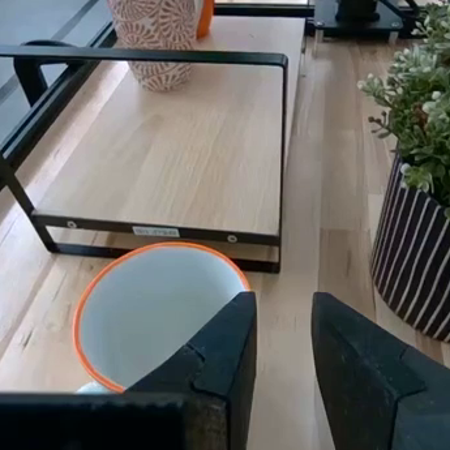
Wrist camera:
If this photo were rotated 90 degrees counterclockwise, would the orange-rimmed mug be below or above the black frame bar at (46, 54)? above
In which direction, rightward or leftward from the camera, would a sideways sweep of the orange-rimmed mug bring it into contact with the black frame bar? leftward
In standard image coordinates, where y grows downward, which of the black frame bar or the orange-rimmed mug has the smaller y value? the black frame bar
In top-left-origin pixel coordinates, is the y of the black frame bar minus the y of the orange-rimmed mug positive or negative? negative
